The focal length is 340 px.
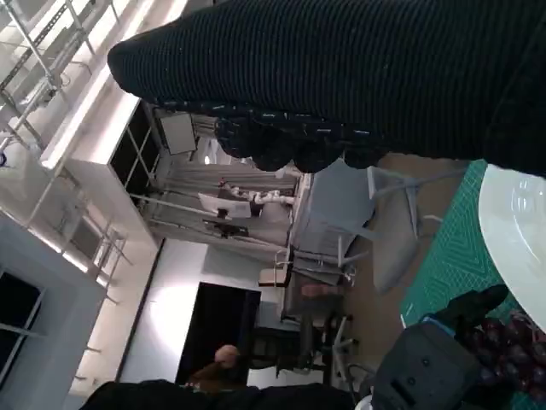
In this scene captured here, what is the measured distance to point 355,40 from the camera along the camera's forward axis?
0.071m

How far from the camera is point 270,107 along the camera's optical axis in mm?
82

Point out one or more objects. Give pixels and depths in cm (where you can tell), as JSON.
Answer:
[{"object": "plate", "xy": [520, 222], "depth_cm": 25.7}, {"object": "grapes", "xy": [512, 342]}, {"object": "glove", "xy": [341, 77], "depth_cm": 7.3}]

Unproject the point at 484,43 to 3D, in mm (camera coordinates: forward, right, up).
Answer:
(62, 38, 29)

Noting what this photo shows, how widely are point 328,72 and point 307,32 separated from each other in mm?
10

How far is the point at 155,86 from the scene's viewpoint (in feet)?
0.294

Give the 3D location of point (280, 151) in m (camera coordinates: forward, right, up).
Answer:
(0.128, 0.003, 0.019)

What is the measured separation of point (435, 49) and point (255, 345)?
3538 mm

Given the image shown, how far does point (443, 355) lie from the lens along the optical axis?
0.206 m

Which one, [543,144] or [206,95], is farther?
[206,95]

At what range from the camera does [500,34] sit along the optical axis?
0.197ft

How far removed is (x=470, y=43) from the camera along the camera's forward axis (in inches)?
2.47

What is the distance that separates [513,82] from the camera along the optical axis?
6.0 centimetres

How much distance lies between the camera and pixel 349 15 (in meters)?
0.072

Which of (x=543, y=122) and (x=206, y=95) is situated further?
(x=206, y=95)

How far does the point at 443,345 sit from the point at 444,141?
185mm

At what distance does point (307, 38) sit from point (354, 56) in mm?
12
